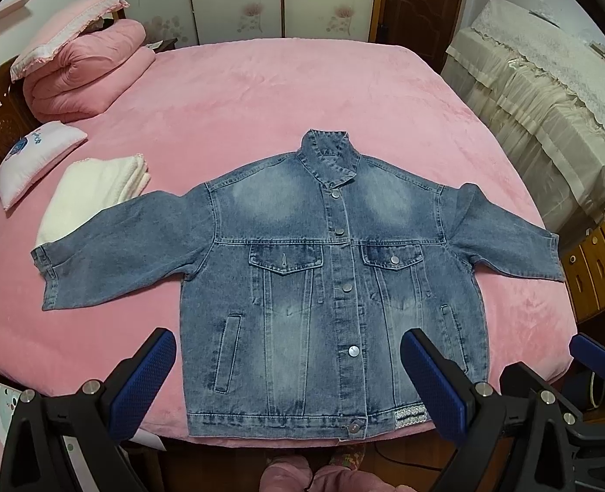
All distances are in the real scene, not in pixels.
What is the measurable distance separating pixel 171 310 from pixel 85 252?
23.8 centimetres

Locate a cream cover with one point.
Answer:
[547,104]

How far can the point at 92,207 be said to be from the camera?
1.523ft

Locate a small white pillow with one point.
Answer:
(35, 161)

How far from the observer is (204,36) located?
1.48 metres

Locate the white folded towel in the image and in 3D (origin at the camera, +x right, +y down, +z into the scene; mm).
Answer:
(91, 191), at (-511, -141, 494)

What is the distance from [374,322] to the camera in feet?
1.39

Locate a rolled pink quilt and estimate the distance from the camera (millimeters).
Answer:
(87, 78), 629 millimeters

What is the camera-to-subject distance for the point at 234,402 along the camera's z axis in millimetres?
349

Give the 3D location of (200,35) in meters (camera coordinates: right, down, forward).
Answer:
(-0.735, -1.629, 1.463)

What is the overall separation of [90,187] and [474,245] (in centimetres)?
91.2

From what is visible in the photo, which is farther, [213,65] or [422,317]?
[213,65]

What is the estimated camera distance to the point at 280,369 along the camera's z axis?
0.38 m

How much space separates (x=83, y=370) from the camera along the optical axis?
335mm

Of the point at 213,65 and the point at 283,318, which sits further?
the point at 213,65

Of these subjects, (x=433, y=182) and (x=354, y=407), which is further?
(x=433, y=182)

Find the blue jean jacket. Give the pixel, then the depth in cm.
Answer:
[330, 291], 45.0 cm

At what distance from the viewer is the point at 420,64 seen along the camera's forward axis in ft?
3.36

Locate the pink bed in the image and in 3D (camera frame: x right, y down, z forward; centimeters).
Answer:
(287, 100), at (-4.1, -46.2, 75.6)

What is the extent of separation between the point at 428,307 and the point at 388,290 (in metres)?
0.09

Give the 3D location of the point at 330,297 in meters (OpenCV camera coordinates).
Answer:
(0.048, 0.087, 0.444)

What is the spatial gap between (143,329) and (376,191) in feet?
1.78

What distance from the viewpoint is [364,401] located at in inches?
13.88
